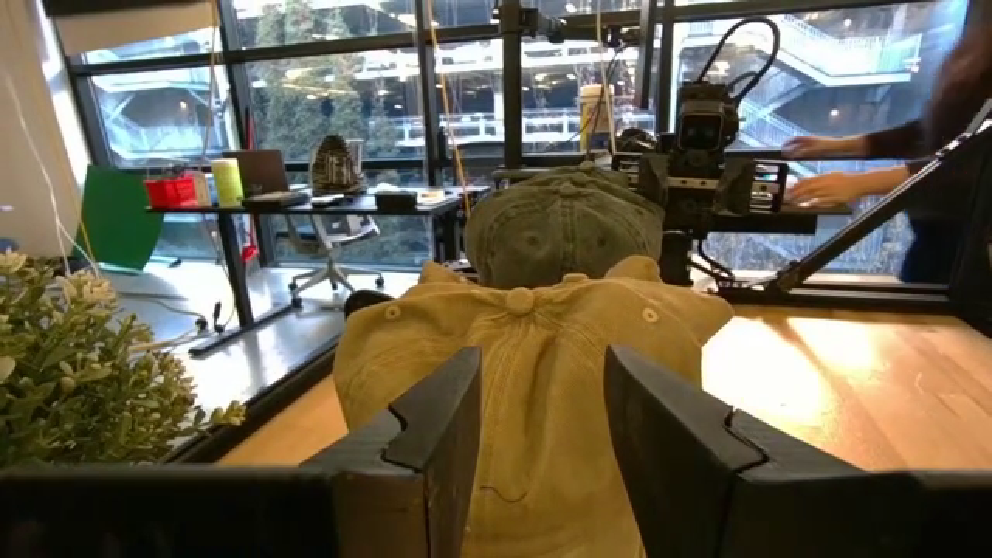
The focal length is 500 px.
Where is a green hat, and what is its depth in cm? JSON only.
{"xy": [560, 225], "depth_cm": 44.7}
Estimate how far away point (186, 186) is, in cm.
247.1
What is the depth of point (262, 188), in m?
2.636
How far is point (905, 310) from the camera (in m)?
0.661
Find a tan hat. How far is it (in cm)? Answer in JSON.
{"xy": [549, 510], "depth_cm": 23.7}
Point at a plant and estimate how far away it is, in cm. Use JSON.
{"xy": [98, 400], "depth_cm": 21.6}
